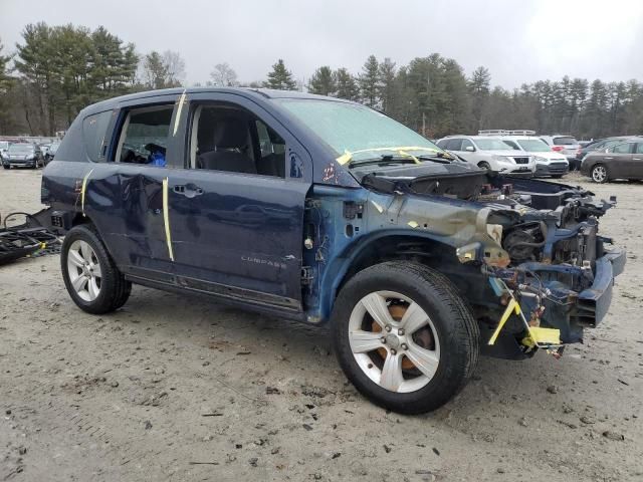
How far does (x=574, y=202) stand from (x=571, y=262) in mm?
535

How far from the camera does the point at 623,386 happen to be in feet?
11.9

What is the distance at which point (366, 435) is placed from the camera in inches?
119

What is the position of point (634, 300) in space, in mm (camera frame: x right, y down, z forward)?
(2995, 572, 5402)

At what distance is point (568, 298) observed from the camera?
2973 mm

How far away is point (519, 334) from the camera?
127 inches

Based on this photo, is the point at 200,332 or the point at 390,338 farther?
the point at 200,332

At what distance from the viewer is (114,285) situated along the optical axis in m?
4.84

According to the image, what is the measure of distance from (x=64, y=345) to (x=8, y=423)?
1.19 metres

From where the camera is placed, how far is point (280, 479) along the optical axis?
2660 millimetres

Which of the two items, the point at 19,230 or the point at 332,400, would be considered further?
the point at 19,230

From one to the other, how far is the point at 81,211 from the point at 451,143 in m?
17.5

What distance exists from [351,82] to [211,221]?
68.3 metres

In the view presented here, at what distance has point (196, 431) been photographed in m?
3.07

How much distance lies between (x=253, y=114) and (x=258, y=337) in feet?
5.72

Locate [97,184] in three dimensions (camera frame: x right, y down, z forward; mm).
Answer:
(-1864, -473, 4707)

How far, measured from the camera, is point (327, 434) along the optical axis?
3.04 meters

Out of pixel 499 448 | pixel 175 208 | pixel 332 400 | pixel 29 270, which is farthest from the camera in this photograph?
pixel 29 270

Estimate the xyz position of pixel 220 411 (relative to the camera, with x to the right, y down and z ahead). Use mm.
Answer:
(-588, 992, 3287)

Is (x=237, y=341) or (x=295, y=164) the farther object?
(x=237, y=341)

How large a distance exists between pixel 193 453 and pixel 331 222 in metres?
1.50

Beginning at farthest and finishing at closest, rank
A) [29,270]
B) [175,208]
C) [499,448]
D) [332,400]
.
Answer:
[29,270] → [175,208] → [332,400] → [499,448]

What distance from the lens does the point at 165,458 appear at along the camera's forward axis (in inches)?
111
